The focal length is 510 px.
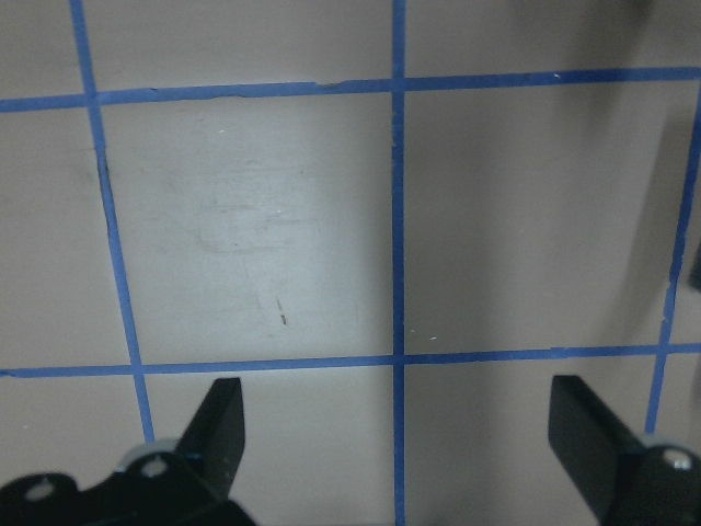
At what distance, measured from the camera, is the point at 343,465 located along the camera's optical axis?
50.0 centimetres

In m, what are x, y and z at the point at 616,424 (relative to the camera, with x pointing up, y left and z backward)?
(-0.035, -0.056, -0.111)

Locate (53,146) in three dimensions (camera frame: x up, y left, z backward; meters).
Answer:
(0.093, 0.245, -0.409)

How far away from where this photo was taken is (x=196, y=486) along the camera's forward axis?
9.3 centimetres

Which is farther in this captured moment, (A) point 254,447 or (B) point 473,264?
(A) point 254,447

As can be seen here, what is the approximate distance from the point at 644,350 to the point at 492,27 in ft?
1.025

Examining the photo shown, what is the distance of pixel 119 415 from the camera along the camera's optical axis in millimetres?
482

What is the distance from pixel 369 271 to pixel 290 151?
12.0cm

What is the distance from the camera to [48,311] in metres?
0.451

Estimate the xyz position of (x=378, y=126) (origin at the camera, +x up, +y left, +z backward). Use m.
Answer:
(0.107, -0.015, -0.406)

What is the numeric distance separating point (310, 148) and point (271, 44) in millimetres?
82

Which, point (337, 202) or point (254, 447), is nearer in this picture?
point (337, 202)

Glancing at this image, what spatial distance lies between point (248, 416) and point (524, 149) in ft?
1.124

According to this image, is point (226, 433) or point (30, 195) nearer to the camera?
point (226, 433)

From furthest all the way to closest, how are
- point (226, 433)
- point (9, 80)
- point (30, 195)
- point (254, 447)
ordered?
point (254, 447) > point (30, 195) > point (9, 80) > point (226, 433)

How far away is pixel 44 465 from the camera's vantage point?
499mm

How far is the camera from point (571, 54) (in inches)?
15.39

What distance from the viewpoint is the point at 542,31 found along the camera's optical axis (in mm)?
386

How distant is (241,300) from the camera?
449 millimetres

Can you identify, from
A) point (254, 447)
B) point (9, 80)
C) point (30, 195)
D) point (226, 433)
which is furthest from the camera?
point (254, 447)

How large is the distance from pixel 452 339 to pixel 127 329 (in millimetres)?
291

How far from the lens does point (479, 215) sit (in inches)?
16.83

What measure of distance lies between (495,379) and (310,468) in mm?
199
